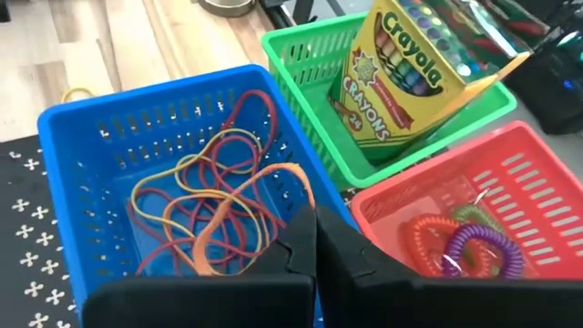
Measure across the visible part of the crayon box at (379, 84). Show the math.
Real size: about 9.6 cm
Edges: (339, 116), (452, 28)
Size in pixels = sqrt((452 - 339)^2 + (116 - 28)^2) = 143 px
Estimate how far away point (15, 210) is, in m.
0.16
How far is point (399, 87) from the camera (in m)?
0.17
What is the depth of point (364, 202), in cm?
14.9
